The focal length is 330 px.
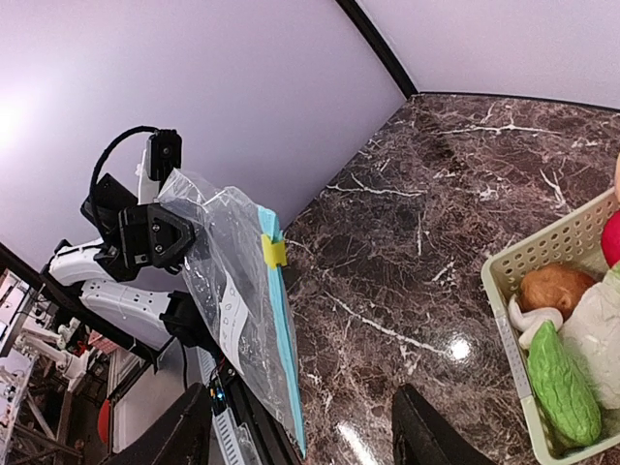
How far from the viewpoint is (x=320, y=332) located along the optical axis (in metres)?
0.504

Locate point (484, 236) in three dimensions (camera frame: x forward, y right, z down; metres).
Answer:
(0.408, 0.252, 0.005)

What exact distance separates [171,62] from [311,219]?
46.5cm

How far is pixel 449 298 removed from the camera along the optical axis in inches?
15.43

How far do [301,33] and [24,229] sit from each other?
0.798 m

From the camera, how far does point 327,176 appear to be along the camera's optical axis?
2.717ft

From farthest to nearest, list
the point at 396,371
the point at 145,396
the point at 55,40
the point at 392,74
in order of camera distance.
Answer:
the point at 392,74 → the point at 145,396 → the point at 55,40 → the point at 396,371

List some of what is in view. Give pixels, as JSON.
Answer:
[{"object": "zipper", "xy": [283, 359]}]

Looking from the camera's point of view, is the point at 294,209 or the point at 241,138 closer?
the point at 241,138

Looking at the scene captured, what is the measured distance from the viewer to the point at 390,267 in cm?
49.3

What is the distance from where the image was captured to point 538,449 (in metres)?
0.163

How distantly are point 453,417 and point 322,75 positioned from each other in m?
0.746

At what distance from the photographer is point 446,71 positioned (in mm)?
664

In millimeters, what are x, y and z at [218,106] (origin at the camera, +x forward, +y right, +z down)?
(681, -181, -280)

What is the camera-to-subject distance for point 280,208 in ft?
2.640

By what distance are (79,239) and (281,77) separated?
1.953 feet

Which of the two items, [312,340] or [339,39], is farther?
[339,39]

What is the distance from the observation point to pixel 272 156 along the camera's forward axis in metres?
0.761
